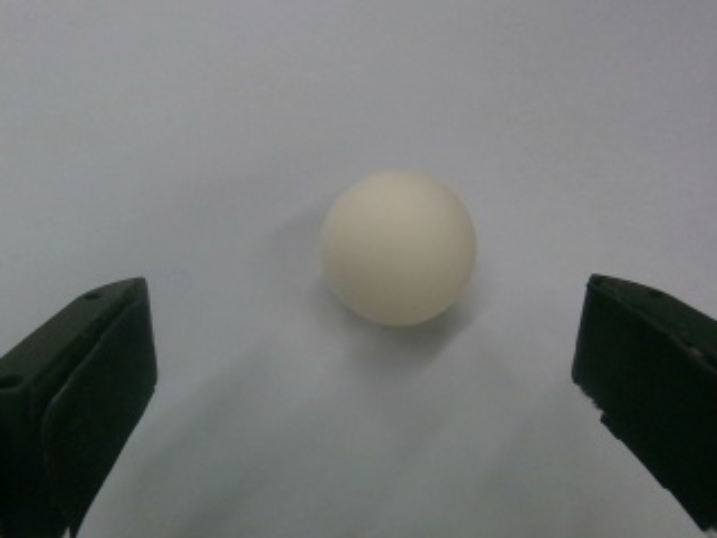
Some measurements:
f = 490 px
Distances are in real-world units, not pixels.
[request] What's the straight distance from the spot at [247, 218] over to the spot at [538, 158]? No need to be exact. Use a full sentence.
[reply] Between the spot at [247, 218] and the spot at [538, 158], the distance is 11 centimetres.
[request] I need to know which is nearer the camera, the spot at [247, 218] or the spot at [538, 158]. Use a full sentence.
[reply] In the comparison between the spot at [247, 218] and the spot at [538, 158], the closer to the camera is the spot at [247, 218].
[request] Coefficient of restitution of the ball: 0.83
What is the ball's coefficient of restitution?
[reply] The ball's coefficient of restitution is 0.83.
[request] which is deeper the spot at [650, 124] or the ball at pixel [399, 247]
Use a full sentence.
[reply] Given the spot at [650, 124] and the ball at pixel [399, 247], the farther one from the lens is the spot at [650, 124].
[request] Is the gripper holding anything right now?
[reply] No, the gripper's fingers are open and not holding anything.
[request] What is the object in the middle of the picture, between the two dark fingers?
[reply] It is a plain, off-white ball.
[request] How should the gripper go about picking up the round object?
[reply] Center the fingers on either side of it and close them slowly and gently so it doesn't roll away.
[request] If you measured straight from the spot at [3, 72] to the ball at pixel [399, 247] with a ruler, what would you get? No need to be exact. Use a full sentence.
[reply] The 3D distance between the spot at [3, 72] and the ball at pixel [399, 247] comes to 17 centimetres.
